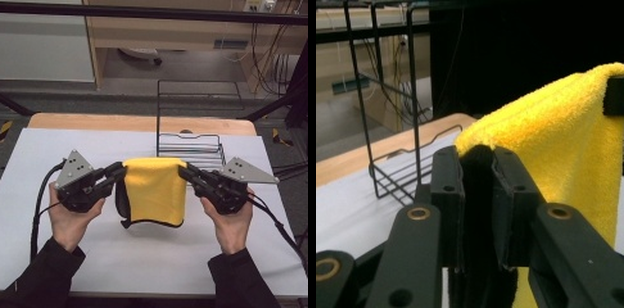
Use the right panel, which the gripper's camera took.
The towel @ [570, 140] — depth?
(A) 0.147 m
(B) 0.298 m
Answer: (A)
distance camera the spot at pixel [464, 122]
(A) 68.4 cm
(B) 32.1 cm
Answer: (A)
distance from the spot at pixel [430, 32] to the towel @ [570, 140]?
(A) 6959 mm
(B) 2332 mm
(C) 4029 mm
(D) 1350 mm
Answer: (D)
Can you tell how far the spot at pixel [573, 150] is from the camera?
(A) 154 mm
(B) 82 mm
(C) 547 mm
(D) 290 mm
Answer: (A)
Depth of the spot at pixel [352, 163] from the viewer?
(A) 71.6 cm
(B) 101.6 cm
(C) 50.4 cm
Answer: (C)
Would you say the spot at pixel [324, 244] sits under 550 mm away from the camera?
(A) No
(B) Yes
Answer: (B)
